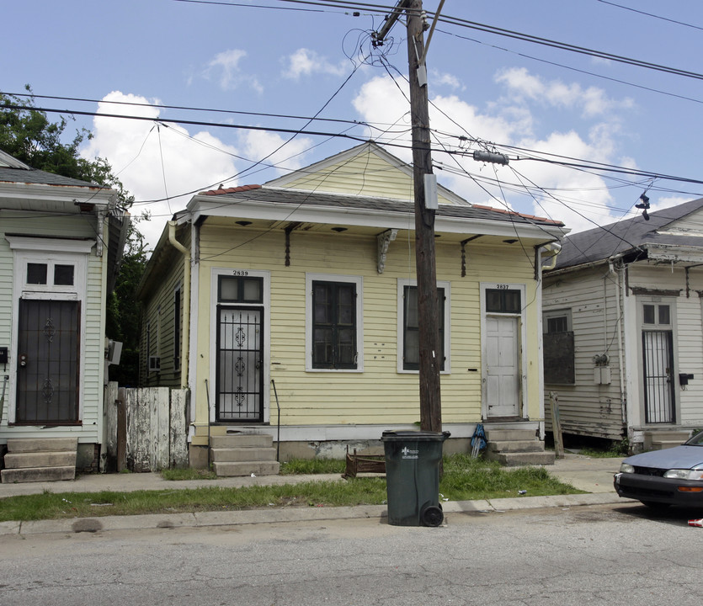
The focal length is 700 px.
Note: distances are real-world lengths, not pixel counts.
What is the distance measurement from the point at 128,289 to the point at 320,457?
1670 cm

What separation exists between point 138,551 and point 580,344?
12558 millimetres

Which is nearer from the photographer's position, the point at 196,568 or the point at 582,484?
the point at 196,568

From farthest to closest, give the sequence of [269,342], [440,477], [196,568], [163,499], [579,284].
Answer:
[579,284], [269,342], [440,477], [163,499], [196,568]

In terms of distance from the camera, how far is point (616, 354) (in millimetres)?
15570

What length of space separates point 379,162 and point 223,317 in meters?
4.58

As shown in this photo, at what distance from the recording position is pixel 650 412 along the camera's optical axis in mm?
15672

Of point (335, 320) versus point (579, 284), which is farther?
point (579, 284)

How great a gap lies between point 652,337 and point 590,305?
152 cm

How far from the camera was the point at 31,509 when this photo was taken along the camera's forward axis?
324 inches

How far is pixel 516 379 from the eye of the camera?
14.5 metres

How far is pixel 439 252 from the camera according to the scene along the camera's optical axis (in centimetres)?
1402

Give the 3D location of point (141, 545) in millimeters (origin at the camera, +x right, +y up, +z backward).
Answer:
(-2147, -2478, -7094)

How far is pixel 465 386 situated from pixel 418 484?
593cm

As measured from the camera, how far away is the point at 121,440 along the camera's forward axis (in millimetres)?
11453

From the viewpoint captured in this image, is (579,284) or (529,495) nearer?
(529,495)

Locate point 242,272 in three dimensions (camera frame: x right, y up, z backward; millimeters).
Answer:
(-1990, 559, -12641)

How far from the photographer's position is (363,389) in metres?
13.2

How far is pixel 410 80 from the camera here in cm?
1056

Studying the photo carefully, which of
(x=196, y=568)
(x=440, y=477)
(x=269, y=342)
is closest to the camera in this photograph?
(x=196, y=568)

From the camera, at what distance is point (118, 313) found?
26.1 metres

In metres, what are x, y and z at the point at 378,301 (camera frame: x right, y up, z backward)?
(0.52, 0.02, -13.49)

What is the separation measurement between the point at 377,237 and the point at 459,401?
3.64 meters
